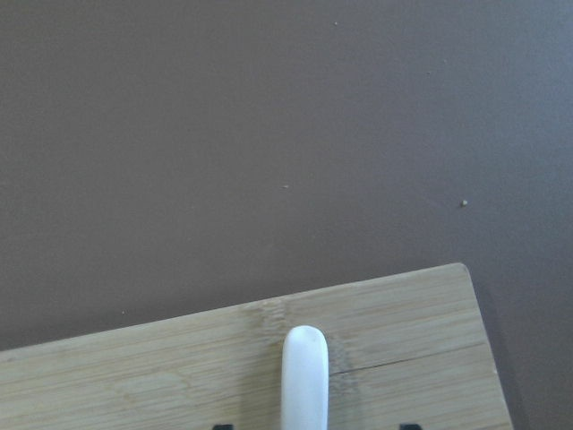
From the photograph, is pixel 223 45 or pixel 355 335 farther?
pixel 223 45

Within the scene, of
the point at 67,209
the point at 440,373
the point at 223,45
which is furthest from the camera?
the point at 223,45

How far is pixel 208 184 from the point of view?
0.199 m

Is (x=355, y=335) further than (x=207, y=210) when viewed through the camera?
No

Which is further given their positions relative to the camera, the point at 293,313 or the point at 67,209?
the point at 67,209

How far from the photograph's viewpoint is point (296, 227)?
0.195 meters

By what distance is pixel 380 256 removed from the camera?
0.193 meters

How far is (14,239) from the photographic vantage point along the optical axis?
19.0 cm

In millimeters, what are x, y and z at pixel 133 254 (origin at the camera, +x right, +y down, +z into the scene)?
(-70, 17, 190)

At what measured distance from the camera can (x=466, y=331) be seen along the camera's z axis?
17.5cm

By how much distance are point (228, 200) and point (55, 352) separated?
0.095m

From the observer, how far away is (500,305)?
0.190 m

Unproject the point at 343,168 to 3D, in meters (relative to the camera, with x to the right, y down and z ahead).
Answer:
(0.027, -0.024, 0.202)

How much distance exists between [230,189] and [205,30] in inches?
3.43

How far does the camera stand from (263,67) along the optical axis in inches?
8.38

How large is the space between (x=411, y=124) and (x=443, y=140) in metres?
0.018

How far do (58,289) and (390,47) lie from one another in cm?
20.0

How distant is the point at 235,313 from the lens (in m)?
0.172

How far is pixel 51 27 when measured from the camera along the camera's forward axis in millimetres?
215

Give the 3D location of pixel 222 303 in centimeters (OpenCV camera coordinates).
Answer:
(-2.9, 3.8, 18.7)

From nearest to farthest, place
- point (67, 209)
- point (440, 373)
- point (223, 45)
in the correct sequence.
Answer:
point (440, 373) < point (67, 209) < point (223, 45)

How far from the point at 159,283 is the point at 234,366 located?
2.01 inches

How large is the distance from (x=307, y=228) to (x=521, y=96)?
0.431ft
